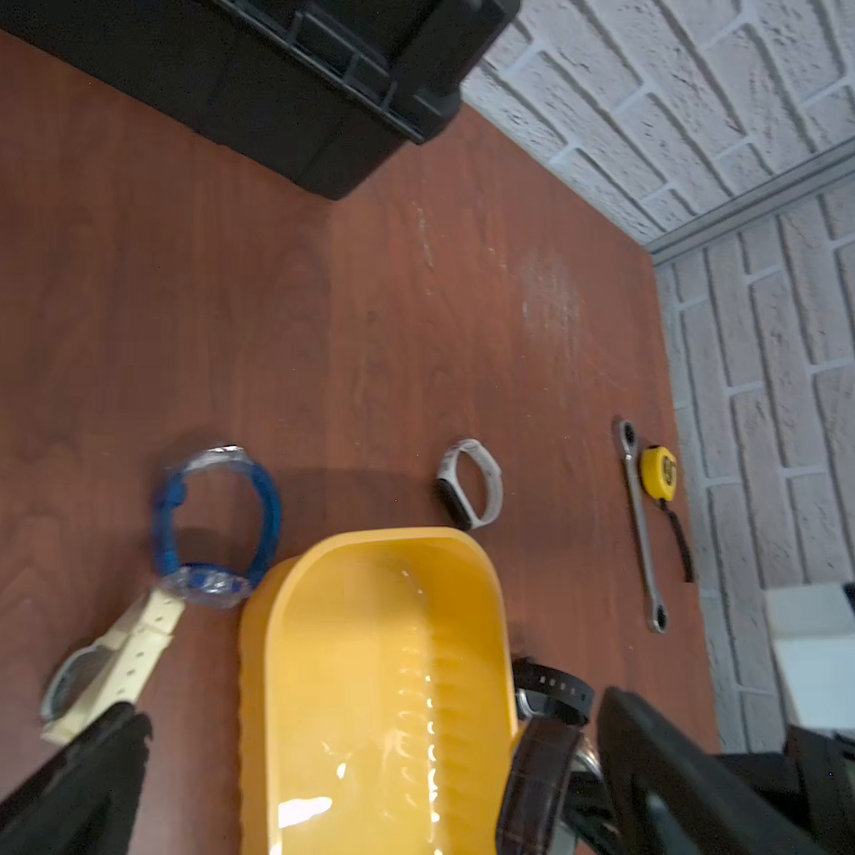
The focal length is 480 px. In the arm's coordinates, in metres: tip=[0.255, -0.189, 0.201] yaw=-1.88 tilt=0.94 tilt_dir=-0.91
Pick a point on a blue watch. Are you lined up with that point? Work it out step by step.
Blue watch: at (211, 583)
Going straight down, the gripper lands at: (171, 635)
Error right in the image: about 0.019 m
Error up in the image: about 0.021 m
Image right, in the arm's axes = (cos(yaw), sin(yaw)) = (cos(-1.88), sin(-1.88)) = (-0.304, -0.953)
Image up, in the arm's axes = (-sin(yaw), cos(yaw)) = (0.953, -0.304)
Move = error right * image right + error up * image up = 0.019 * (-0.304, -0.953) + 0.021 * (0.953, -0.304) = (0.014, -0.024) m
New position = tip + move = (0.255, -0.189) + (0.014, -0.024) = (0.269, -0.213) m
Distance to move = sqrt(0.014^2 + (-0.024)^2) = 0.028 m
Lined up (within 0.02 m)? 0.028 >= 0.02, so no
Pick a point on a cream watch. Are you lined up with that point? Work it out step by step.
Cream watch: at (127, 650)
Going straight down, the gripper lands at: (171, 635)
Error right in the image: about -0.016 m
Error up in the image: about -0.004 m
Image right, in the arm's axes = (cos(yaw), sin(yaw)) = (cos(-1.88), sin(-1.88)) = (-0.304, -0.953)
Image up, in the arm's axes = (-sin(yaw), cos(yaw)) = (0.953, -0.304)
Move = error right * image right + error up * image up = -0.016 * (-0.304, -0.953) + (-0.004) * (0.953, -0.304) = (0.001, 0.016) m
New position = tip + move = (0.255, -0.189) + (0.001, 0.016) = (0.256, -0.173) m
Distance to move = sqrt(0.001^2 + 0.016^2) = 0.016 m
Lined up (within 0.02 m)? 0.016 < 0.02, so yes
